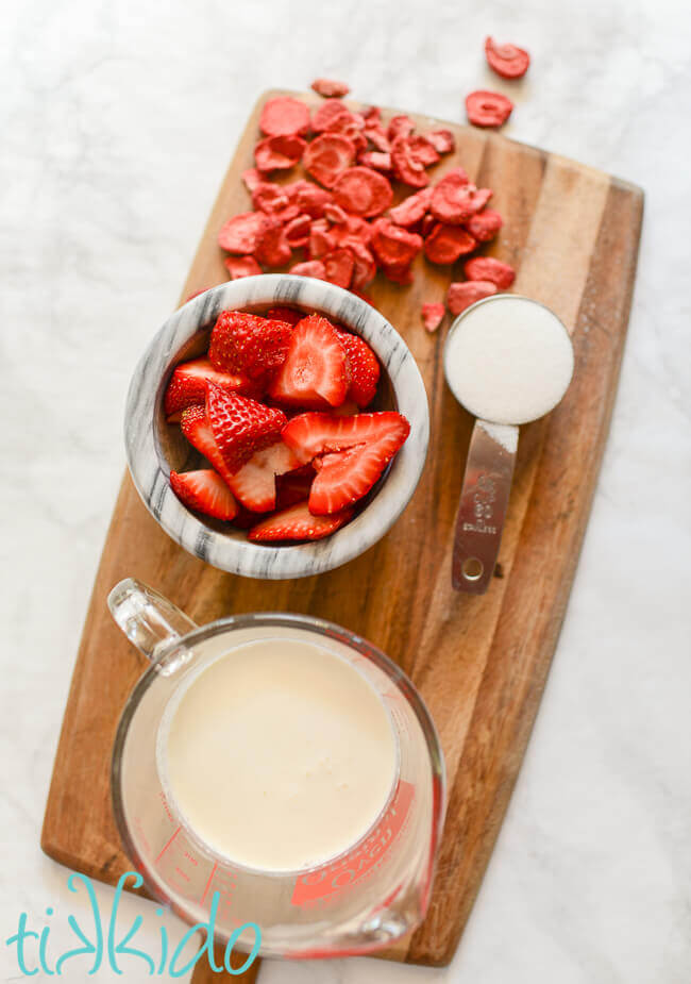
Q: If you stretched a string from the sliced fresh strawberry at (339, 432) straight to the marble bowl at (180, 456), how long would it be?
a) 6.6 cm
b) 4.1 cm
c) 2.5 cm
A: a) 6.6 cm
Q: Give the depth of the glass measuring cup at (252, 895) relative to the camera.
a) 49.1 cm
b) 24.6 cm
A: a) 49.1 cm
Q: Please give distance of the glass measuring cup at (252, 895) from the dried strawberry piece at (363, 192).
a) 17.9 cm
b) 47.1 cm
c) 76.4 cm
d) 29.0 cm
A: d) 29.0 cm
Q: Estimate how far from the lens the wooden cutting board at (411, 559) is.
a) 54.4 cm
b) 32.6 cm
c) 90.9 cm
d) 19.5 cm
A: a) 54.4 cm
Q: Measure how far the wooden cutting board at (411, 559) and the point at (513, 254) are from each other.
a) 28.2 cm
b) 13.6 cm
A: b) 13.6 cm
